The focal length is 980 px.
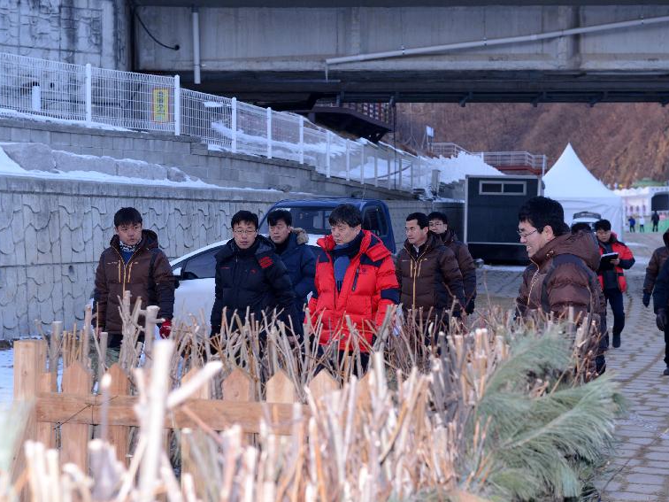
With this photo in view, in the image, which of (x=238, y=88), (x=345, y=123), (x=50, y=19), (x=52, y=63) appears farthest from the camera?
(x=345, y=123)

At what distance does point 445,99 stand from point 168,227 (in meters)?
15.4

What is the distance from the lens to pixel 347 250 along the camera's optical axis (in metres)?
5.88

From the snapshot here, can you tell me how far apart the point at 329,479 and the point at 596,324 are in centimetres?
333

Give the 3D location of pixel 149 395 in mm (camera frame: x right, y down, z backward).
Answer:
(-286, 223, -1511)

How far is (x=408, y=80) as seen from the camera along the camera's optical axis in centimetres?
2420

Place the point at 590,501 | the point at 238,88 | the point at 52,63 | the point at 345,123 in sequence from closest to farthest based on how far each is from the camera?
the point at 590,501 → the point at 52,63 → the point at 238,88 → the point at 345,123

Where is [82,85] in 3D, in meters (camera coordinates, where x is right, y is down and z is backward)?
(-4.21, -2.77, -16.36)

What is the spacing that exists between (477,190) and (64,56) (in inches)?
536

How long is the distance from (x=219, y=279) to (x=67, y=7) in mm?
16356

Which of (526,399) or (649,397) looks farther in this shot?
(649,397)

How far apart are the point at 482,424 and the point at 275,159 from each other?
17390mm

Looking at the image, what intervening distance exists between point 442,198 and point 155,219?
21978mm

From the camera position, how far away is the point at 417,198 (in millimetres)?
31834

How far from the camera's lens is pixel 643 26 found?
71.5 ft

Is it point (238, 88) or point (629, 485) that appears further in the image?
point (238, 88)

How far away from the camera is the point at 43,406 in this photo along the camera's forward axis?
3.75 meters

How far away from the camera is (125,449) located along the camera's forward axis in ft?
12.6

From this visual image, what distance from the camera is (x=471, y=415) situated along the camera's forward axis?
10.7ft

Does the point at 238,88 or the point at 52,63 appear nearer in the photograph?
the point at 52,63

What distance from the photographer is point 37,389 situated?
12.5 ft

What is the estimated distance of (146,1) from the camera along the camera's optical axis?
22.1m

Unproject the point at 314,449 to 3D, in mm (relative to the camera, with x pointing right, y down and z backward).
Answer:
(-45, 452, -2234)
